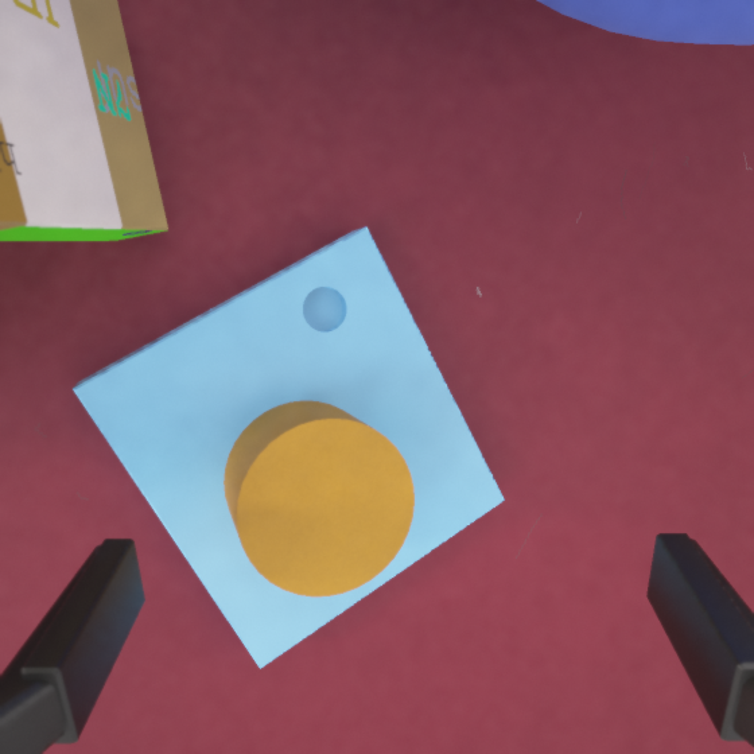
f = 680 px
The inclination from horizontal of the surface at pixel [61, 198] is 64°.
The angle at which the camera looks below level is 71°.
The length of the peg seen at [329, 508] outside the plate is 1 inch.
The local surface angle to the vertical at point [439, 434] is 90°.
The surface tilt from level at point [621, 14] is 80°.
